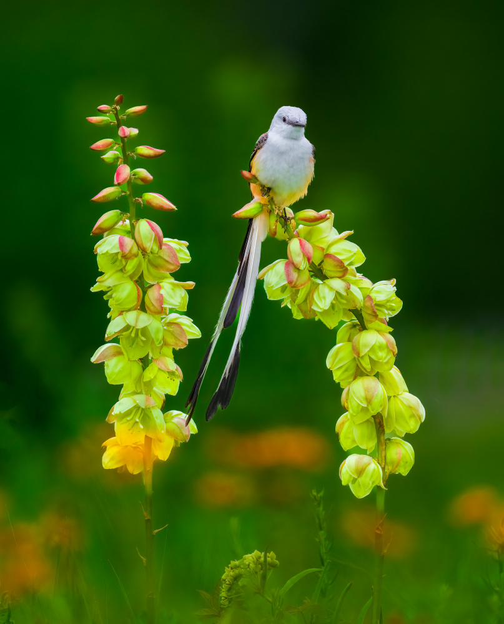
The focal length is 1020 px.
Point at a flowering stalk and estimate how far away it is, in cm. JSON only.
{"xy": [352, 354], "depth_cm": 92.8}
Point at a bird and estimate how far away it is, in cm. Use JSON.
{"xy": [283, 188], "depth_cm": 114.5}
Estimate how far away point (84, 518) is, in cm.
121.3
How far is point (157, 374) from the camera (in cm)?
96.8
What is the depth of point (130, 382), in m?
0.965
